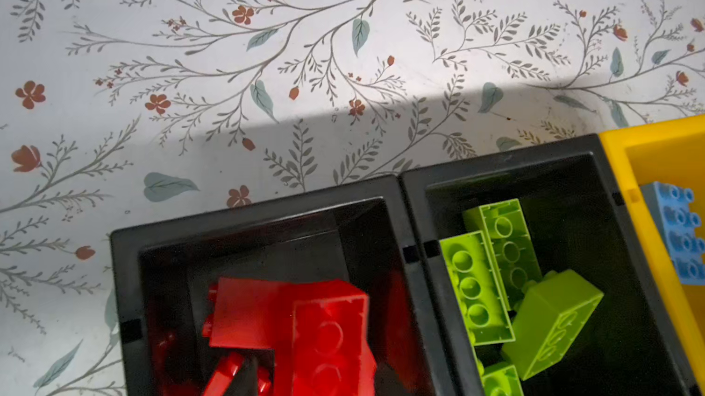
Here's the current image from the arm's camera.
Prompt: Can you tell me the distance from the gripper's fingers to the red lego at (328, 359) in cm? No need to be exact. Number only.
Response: 4

